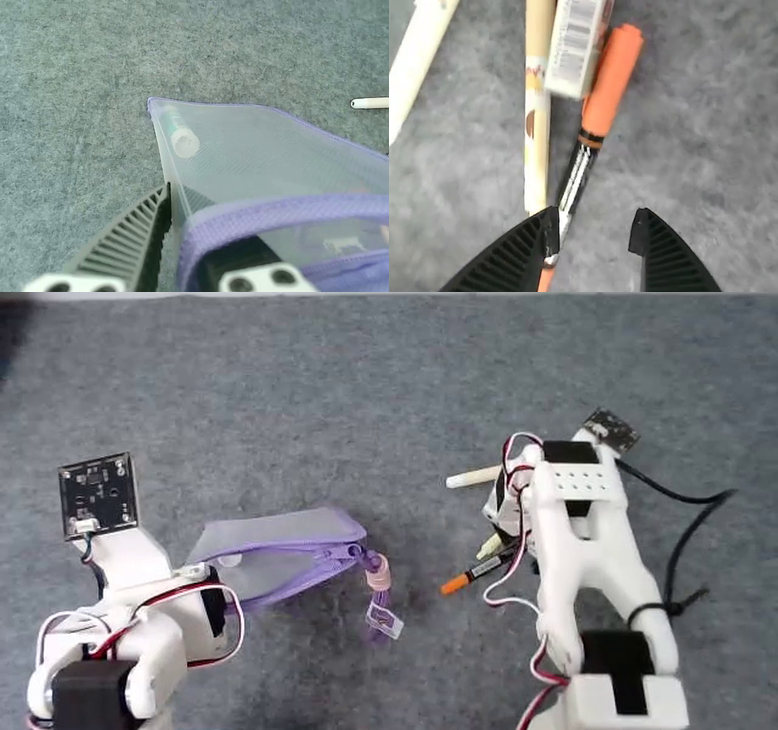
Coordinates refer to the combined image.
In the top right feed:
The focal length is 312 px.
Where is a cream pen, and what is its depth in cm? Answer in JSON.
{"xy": [539, 104], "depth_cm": 13.4}
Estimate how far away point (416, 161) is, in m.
0.157
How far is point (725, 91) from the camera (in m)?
0.135
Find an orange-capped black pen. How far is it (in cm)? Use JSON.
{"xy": [597, 132], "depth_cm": 13.4}
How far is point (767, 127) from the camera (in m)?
0.138
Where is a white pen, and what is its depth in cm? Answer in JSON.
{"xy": [412, 70], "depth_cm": 13.5}
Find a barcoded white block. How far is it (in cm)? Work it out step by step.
Position in the image: (575, 45)
Edges: (552, 42), (600, 50)
Span in pixels = √((600 - 552)² + (50 - 42)²) = 49 px
Real span ≈ 1.9 cm
Depth = focal length · real span / span in pixels = 312 · 1.9 / 49 = 12.1 cm
